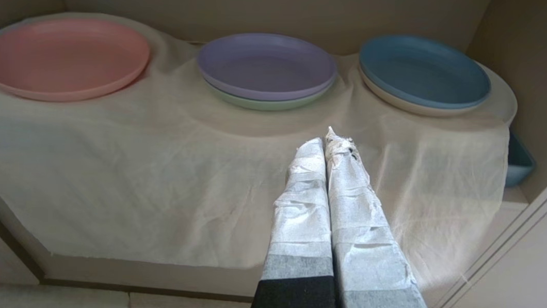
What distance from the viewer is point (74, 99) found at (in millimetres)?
425

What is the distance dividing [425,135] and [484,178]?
0.105 meters

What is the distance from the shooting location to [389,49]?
0.534 m

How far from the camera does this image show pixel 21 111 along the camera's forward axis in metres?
0.415

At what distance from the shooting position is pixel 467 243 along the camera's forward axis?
480 mm

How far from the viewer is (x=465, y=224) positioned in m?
0.456

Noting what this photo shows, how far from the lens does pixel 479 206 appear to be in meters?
0.439

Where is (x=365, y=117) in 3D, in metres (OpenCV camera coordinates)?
(0.123, -0.049, 0.437)

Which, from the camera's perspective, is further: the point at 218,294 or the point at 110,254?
the point at 218,294

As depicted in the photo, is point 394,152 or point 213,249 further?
point 213,249

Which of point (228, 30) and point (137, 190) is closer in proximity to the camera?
point (137, 190)

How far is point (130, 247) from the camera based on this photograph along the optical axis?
1.836 feet

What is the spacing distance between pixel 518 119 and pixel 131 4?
694mm

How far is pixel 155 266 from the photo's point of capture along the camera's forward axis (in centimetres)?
63.8

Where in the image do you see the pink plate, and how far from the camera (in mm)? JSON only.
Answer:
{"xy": [63, 57], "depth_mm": 494}

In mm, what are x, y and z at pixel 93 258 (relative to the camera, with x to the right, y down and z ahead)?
(-326, 189, 620)

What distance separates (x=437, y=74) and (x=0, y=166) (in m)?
0.633

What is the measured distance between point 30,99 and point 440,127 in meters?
0.508
